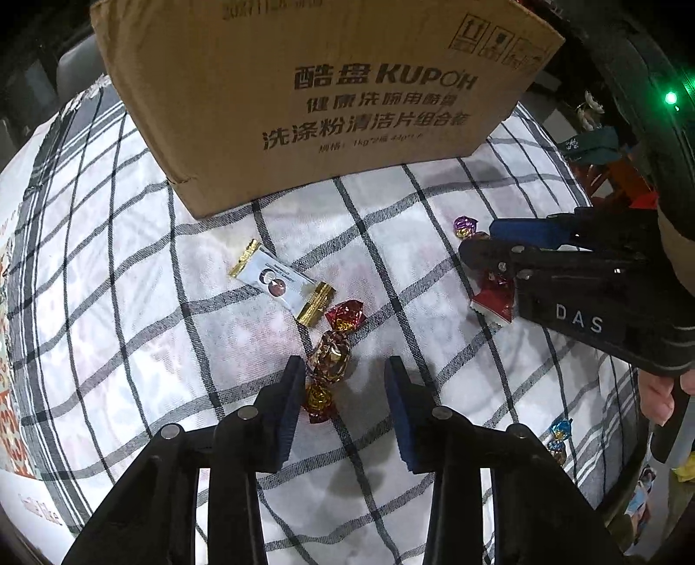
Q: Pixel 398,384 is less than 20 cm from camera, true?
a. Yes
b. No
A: a.
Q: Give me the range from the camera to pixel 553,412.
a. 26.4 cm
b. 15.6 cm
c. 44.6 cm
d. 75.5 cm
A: b.
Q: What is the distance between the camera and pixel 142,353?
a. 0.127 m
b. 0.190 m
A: a.
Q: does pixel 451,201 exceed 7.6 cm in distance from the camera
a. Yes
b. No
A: a.
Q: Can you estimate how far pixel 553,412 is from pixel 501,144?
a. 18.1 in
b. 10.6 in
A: b.
